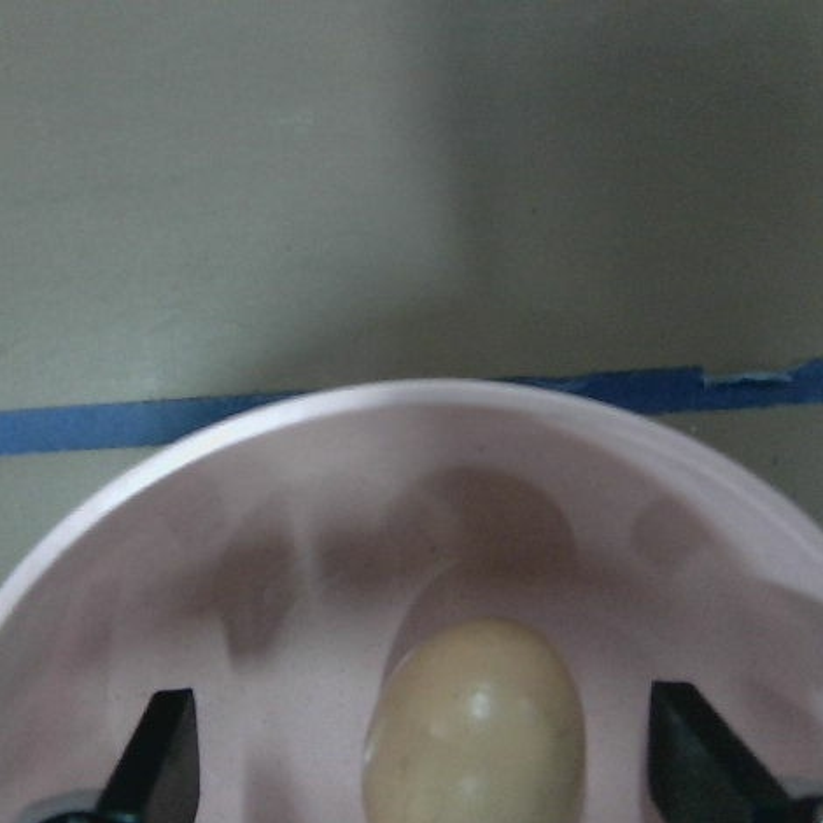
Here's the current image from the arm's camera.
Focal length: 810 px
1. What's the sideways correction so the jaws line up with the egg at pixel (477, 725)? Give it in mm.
Right: 10 millimetres.
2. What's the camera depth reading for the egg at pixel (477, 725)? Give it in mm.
About 147 millimetres.
